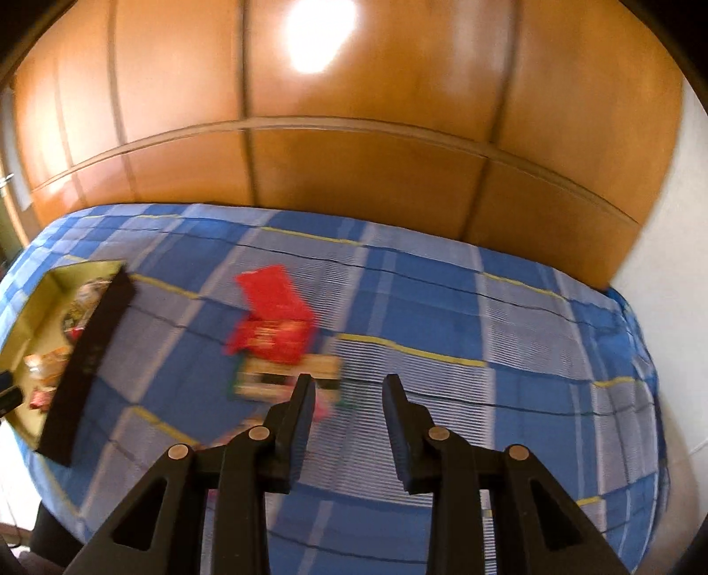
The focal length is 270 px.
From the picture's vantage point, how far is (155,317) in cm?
27.5

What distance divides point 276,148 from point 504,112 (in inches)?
14.27

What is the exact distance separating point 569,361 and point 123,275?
59.8 cm

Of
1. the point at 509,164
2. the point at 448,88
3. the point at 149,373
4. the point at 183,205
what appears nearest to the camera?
the point at 149,373

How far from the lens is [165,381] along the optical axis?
0.743 ft

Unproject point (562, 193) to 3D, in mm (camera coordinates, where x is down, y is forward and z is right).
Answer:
(-190, 312, 349)

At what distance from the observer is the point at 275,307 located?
284 millimetres

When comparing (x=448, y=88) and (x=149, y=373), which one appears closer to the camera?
(x=149, y=373)

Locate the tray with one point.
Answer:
[67,363]

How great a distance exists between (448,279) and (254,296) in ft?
0.812

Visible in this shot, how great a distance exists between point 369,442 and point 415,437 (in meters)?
0.153

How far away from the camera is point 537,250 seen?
1.321 ft

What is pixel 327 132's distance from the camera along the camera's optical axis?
35.2 centimetres

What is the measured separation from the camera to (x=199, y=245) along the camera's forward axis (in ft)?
1.203

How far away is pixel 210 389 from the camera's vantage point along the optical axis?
0.754 feet

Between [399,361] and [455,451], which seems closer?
[455,451]

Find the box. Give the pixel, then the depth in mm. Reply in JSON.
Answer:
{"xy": [275, 381], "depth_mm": 227}

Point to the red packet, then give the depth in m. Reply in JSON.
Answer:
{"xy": [272, 319], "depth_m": 0.265}

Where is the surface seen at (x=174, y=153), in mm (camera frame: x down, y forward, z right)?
(-322, 406, -360)

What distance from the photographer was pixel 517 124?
26.7cm
